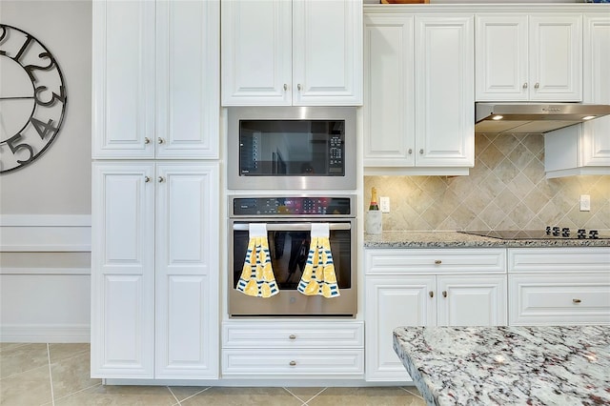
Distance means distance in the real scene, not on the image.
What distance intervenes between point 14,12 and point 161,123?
6.46ft

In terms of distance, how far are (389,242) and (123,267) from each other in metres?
1.57

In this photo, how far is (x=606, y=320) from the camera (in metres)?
1.90

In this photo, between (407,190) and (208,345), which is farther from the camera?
(407,190)

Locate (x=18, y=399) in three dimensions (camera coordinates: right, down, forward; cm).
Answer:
(-167, 115, 186)

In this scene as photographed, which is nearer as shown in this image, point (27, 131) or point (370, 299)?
point (370, 299)

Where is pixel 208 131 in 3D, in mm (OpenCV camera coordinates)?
(-568, -423, 1880)

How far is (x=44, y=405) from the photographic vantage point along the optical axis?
1817mm

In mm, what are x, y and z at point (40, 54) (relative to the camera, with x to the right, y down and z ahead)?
(-2116, -1186, 2561)

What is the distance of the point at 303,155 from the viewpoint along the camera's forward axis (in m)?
1.90

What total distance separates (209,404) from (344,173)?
1.53 m

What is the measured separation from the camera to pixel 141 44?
187cm

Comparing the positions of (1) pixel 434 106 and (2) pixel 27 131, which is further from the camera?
(2) pixel 27 131

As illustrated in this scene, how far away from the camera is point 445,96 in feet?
7.04

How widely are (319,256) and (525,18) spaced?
210 cm

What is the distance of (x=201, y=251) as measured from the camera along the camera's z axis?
6.15 feet

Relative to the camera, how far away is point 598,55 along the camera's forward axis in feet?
7.07

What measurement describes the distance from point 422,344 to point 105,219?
191 cm

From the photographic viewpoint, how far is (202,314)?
187 centimetres

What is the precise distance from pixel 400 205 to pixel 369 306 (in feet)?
3.06

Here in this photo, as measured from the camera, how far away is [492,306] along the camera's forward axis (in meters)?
1.88
